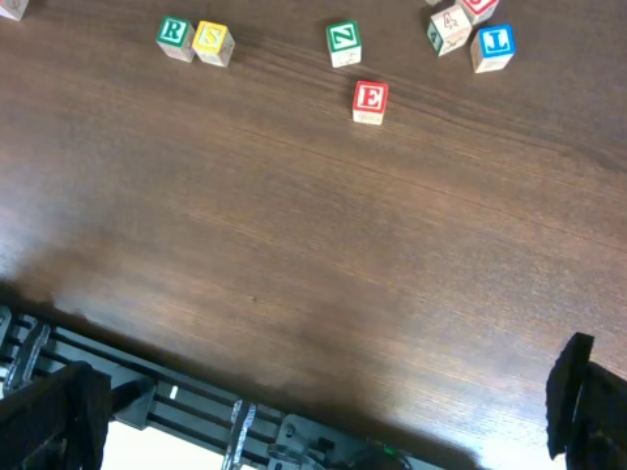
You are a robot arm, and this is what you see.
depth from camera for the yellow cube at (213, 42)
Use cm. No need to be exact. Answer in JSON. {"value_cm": 43}
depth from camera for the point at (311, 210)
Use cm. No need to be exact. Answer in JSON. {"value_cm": 44}
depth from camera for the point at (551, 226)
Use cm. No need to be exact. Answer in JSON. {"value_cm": 41}
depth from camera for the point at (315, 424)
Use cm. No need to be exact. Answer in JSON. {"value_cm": 40}
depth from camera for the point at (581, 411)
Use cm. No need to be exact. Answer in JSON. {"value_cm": 8}
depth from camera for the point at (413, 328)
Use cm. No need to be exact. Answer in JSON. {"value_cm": 42}
